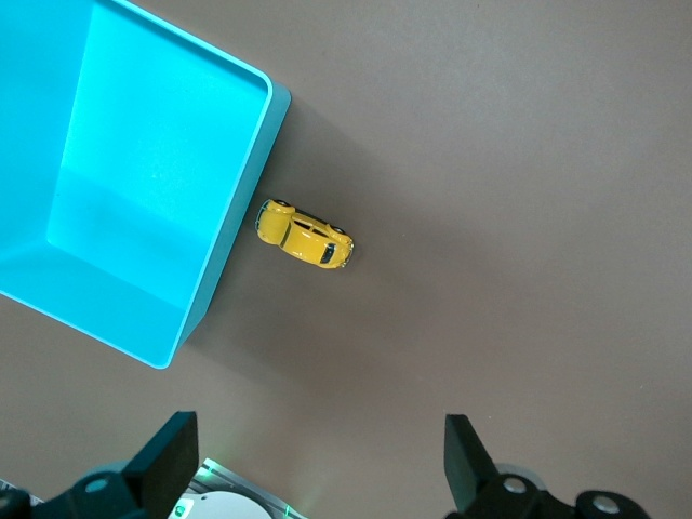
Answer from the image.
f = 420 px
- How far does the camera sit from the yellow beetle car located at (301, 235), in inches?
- 17.7 inches
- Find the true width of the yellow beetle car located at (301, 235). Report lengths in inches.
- 1.9 inches
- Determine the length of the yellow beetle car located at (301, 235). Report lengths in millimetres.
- 112 millimetres
